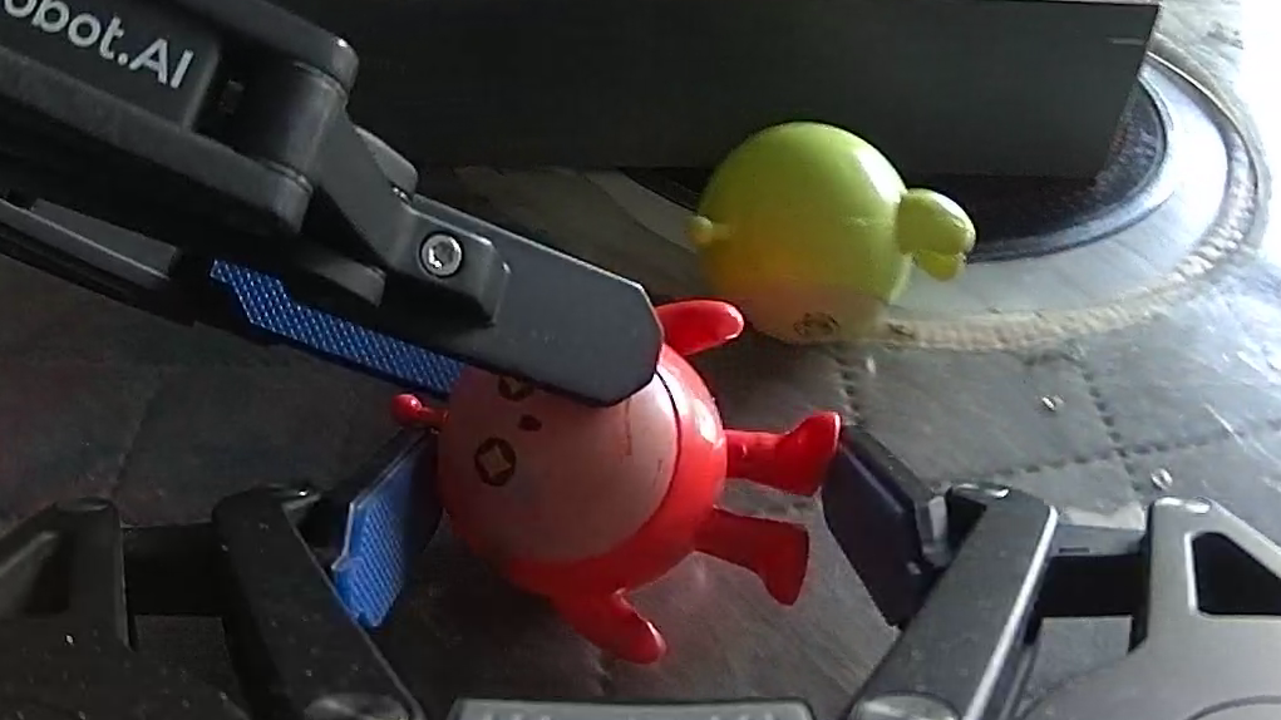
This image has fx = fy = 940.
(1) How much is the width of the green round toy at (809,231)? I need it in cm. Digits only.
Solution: 4.8
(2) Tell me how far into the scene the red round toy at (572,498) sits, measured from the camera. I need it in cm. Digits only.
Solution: 11.8
